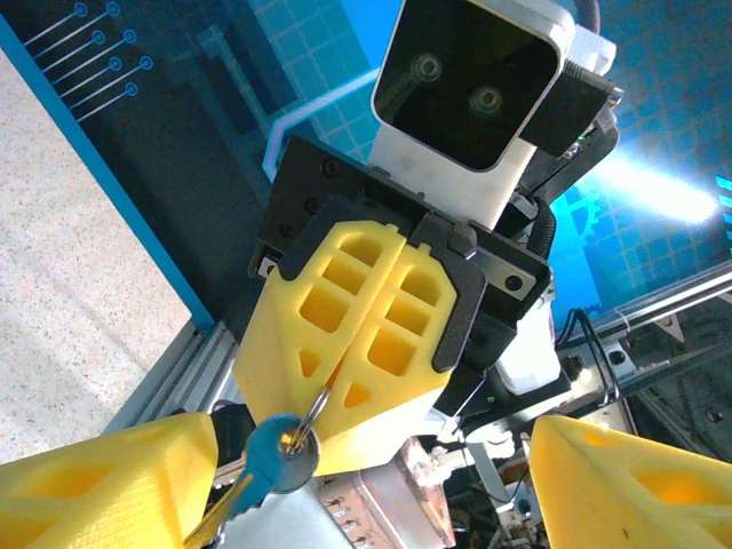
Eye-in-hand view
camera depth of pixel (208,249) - 28 in
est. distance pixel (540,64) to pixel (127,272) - 24 in
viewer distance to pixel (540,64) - 4 in
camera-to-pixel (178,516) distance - 3 in
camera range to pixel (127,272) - 23 in
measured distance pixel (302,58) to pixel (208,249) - 13 in
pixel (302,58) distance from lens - 24 in
